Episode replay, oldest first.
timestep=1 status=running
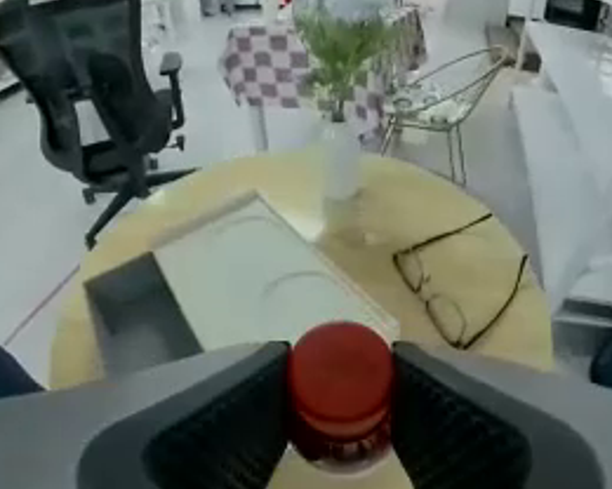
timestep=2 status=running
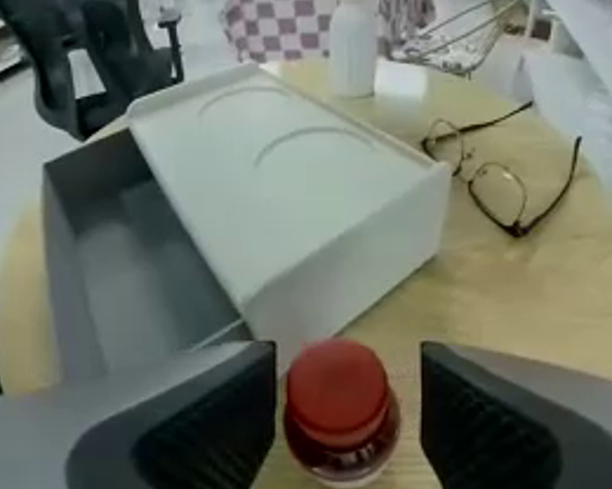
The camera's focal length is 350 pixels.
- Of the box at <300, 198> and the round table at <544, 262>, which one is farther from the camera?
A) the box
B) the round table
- B
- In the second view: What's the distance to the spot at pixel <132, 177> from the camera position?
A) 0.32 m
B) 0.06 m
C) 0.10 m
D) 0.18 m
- A
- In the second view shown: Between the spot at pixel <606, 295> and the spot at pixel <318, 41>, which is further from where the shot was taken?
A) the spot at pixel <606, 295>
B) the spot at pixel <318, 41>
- B
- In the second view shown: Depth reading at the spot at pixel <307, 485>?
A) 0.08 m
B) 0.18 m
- B
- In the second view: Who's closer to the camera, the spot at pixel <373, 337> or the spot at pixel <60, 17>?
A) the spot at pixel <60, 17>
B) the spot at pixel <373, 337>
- B
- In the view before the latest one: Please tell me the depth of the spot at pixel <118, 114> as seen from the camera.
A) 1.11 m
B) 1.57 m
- A
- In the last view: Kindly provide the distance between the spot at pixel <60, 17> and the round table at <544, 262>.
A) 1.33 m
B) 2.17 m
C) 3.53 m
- A
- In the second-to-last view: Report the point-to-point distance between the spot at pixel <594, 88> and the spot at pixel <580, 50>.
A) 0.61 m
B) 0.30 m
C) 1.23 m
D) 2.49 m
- A
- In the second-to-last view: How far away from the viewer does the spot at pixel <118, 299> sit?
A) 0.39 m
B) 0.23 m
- A
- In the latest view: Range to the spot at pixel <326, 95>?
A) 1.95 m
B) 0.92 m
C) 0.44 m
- C
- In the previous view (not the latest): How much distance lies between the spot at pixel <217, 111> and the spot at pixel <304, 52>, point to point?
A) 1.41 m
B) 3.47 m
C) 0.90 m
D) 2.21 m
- A
